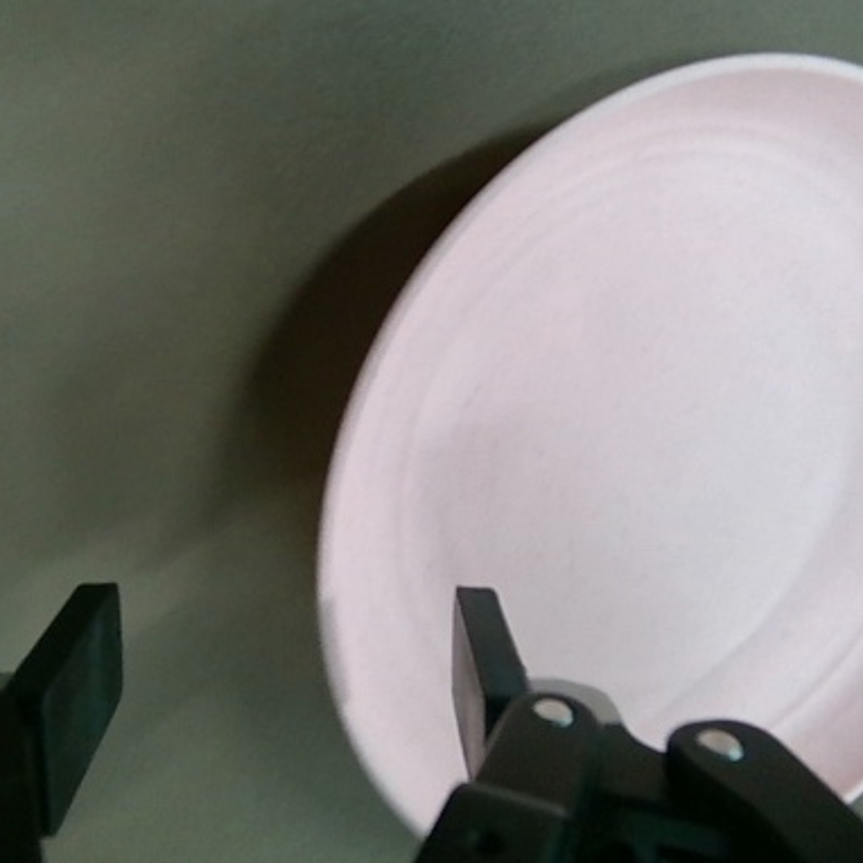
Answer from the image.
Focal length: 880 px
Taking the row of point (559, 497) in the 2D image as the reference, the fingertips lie below it.
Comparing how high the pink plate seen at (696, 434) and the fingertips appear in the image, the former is higher.
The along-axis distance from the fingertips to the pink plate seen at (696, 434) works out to 0.062 m.
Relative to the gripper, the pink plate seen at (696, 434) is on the right.
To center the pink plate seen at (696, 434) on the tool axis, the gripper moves 0.102 m right and 0.030 m up.
